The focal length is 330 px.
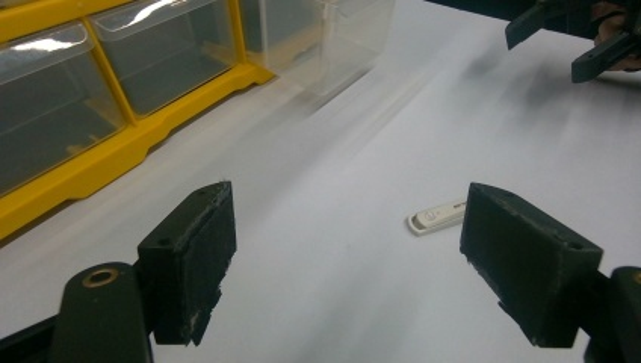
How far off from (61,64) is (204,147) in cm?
10.9

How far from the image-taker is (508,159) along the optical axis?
282 mm

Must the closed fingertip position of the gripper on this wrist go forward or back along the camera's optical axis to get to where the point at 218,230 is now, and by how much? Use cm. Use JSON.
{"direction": "back", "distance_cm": 2.8}

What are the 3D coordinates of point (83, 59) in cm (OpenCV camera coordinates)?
(-15.3, -7.9, 21.1)

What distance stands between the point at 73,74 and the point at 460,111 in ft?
1.060

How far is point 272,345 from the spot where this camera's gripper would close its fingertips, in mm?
111

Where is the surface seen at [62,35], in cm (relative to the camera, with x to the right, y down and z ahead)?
(-15.0, -8.5, 19.0)

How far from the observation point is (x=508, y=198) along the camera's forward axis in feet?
0.280

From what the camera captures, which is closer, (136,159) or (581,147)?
(136,159)

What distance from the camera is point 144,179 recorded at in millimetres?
254

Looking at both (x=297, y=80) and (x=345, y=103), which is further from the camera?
(x=345, y=103)

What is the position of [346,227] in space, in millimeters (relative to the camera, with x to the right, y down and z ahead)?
(20, 33, 230)

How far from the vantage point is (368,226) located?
0.231 metres

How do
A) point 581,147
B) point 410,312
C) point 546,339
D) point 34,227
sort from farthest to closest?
point 581,147, point 34,227, point 410,312, point 546,339

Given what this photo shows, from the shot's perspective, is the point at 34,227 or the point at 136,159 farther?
the point at 136,159

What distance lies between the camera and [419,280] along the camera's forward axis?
0.205m

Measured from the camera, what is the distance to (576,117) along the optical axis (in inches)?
12.90

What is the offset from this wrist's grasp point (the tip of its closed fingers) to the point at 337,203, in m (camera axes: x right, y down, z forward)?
(0.003, 0.010, 0.131)

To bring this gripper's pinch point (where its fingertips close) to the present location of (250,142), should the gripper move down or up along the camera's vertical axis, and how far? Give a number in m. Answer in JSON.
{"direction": "up", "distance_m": 0.039}

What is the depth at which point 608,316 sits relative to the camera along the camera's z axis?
62mm

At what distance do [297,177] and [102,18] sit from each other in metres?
0.164

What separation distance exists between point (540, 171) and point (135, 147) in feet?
1.086

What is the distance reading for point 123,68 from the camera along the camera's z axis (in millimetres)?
235

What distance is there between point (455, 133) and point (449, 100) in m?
0.054

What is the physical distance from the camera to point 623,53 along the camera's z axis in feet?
0.836

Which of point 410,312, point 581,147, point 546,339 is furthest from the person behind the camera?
point 581,147

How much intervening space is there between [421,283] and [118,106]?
24.8 cm
